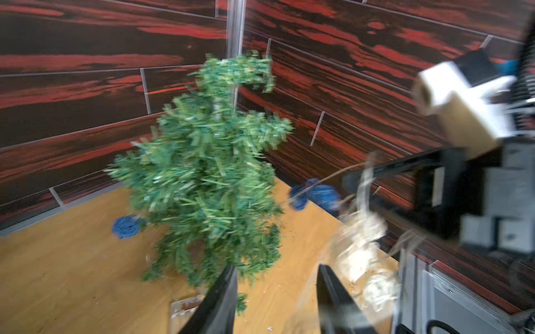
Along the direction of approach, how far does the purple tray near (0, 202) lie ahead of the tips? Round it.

I can't answer that: there isn't a purple tray in the photo.

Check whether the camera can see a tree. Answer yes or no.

Yes

